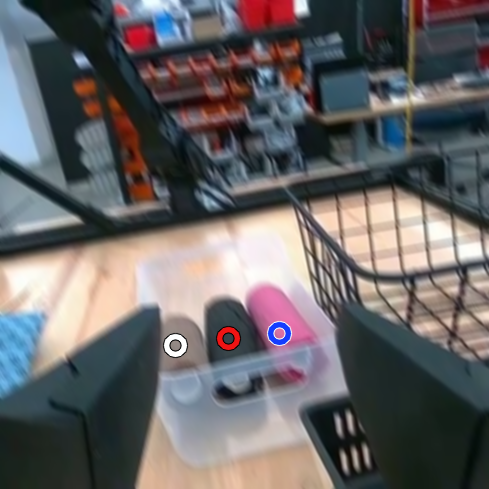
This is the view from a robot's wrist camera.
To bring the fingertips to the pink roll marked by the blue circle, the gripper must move 0.05m right, 0.13m down and 0.20m forward.
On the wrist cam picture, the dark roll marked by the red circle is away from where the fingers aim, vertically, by 0.14m down.
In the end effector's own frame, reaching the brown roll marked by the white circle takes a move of 0.03m left, 0.13m down and 0.19m forward.
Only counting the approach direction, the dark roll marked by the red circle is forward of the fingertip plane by 0.21m.
